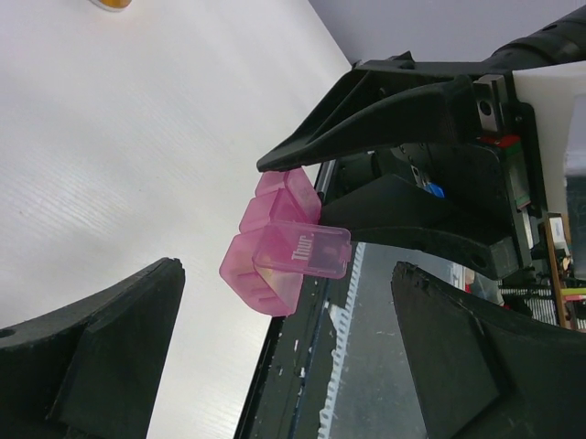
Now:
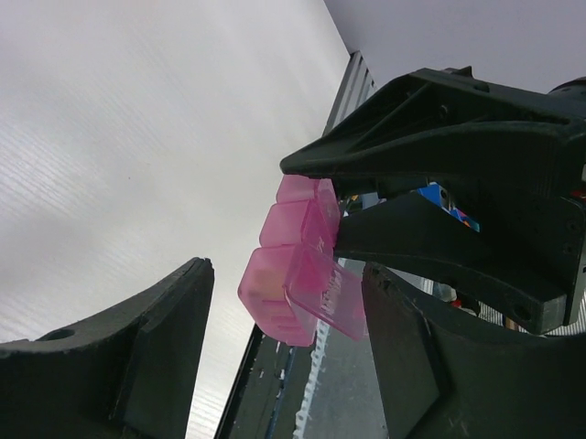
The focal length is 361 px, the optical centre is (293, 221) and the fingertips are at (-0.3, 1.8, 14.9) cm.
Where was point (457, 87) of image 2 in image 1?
[386, 70]
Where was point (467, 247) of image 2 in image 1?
[429, 211]
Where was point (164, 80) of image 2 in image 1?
[166, 101]
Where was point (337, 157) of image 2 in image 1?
[297, 149]
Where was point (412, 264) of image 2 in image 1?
[383, 235]
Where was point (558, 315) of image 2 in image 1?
[509, 257]
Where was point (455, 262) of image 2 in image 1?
[417, 225]
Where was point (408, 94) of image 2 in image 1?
[354, 85]
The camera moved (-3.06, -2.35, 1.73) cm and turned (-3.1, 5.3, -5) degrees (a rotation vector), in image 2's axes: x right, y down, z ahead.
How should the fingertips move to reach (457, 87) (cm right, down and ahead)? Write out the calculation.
Same point in image 1: (386, 70)
Lens distortion: small
Corrected for the turn = (386, 70) rotated by (3.1, -5.3, 5) degrees = (366, 57)
Shift in x = 366 - 457 = -91 px
Pixels from centre = 366 - 293 = 73 px
Depth = (focal length * move right - pixels from centre * move ahead) / shift = (361 * (-3.06) - 73 * 1.73) / (-91) = (-1104.66 - 126.29) / (-91) = -1230.95 / (-91) = 13.5 cm
Right of the camera = (x - centre x) * depth / focal length = (457 - 293) * 13.5 / 361 = 6.1 cm
Down from the camera = (y - centre y) * depth / focal length = (87 - 221) * 13.5 / 361 = -5.0 cm
Offset = (right, down, depth) - fingertips = (6.1, -5.0, 13.5) - (-0.3, 1.8, 14.9) = (6.4, -6.8, -1.4) cm
Between the fingers? no
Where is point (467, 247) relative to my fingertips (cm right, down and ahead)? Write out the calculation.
Same point in image 1: (429, 211)
Lens distortion: small
Corrected for the turn = (429, 211) rotated by (3.1, -5.3, 5) degrees = (393, 202)
Shift in x = 393 - 467 = -74 px
Pixels from centre = 393 - 293 = 100 px
Depth = (focal length * move right - pixels from centre * move ahead) / shift = (361 * (-3.06) - 100 * 1.73) / (-74) = (-1104.66 - 173) / (-74) = -1277.66 / (-74) = 17.3 cm
Right of the camera = (x - centre x) * depth / focal length = (467 - 293) * 17.3 / 361 = 8.3 cm
Down from the camera = (y - centre y) * depth / focal length = (247 - 221) * 17.3 / 361 = 1.2 cm
Offset = (right, down, depth) - fingertips = (8.3, 1.2, 17.3) - (-0.3, 1.8, 14.9) = (8.6, -0.6, 2.4) cm
Between the fingers? no
